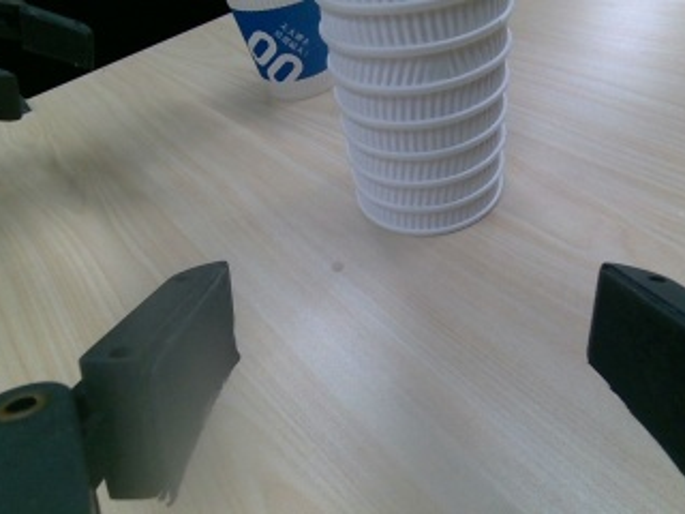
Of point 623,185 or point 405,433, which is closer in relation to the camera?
point 405,433

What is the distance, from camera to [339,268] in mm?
222

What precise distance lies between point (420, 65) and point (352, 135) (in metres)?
0.050

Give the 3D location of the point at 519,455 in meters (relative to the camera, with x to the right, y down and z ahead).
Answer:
(0.057, 0.064, 0.147)

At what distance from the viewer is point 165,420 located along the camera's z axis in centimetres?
7.2

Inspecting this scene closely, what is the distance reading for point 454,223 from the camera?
22.1 centimetres

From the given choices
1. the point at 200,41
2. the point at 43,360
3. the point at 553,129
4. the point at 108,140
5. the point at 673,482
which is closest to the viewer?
the point at 673,482

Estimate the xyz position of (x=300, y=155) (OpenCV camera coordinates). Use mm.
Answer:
(-26, -65, 298)

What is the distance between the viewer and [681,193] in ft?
0.693

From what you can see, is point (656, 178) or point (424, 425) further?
point (656, 178)

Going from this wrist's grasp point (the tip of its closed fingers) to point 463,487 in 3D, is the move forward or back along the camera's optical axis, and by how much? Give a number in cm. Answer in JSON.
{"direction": "forward", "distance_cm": 3.3}

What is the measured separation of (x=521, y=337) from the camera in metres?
0.176

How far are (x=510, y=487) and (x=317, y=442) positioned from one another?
0.066 meters

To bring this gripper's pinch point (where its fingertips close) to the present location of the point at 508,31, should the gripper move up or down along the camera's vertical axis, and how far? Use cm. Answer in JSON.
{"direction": "up", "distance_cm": 9.5}

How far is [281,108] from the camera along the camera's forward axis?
350 millimetres

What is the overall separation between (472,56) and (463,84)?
0.010 m

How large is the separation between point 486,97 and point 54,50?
251 mm

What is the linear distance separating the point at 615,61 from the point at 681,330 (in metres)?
0.310

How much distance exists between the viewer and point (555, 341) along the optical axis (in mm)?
172

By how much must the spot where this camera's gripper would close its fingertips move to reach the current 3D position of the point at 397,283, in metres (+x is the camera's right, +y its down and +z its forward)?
(0.009, 0.006, 0.097)

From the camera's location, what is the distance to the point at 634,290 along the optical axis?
78mm

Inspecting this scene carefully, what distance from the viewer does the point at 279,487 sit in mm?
157

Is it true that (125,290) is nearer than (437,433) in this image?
No

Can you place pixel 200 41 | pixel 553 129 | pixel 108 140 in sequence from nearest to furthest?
pixel 553 129 → pixel 108 140 → pixel 200 41

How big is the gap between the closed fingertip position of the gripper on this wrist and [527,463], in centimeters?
8.1

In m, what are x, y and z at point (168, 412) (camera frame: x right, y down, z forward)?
(-0.027, 0.024, 0.073)

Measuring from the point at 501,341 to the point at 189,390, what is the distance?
0.131m
